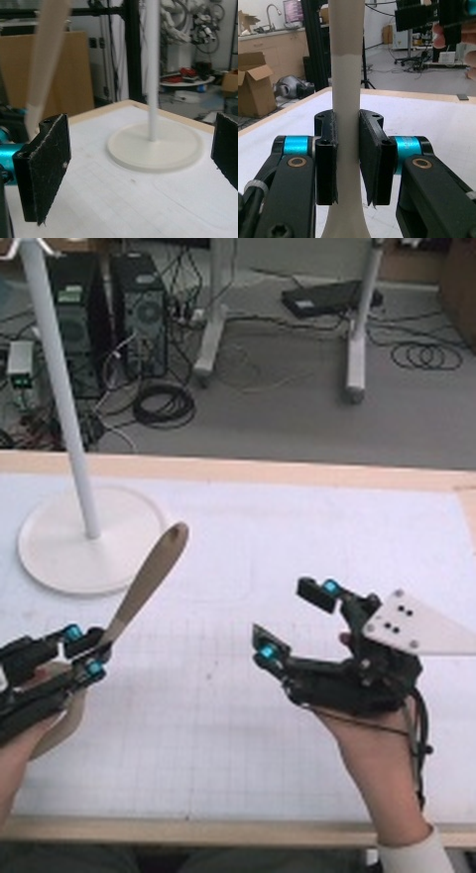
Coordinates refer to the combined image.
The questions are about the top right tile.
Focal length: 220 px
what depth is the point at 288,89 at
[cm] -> The camera is separated from the point at 288,89 by 252.0 cm.
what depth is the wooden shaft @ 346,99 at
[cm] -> The camera is separated from the wooden shaft @ 346,99 by 9.4 cm.
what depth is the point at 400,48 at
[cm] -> The camera is separated from the point at 400,48 by 494.7 cm.
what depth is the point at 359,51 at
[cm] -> The camera is separated from the point at 359,51 by 9.1 cm.
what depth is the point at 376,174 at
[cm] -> The camera is separated from the point at 376,174 by 7.9 cm.
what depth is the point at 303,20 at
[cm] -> The camera is separated from the point at 303,20 by 136.5 cm.
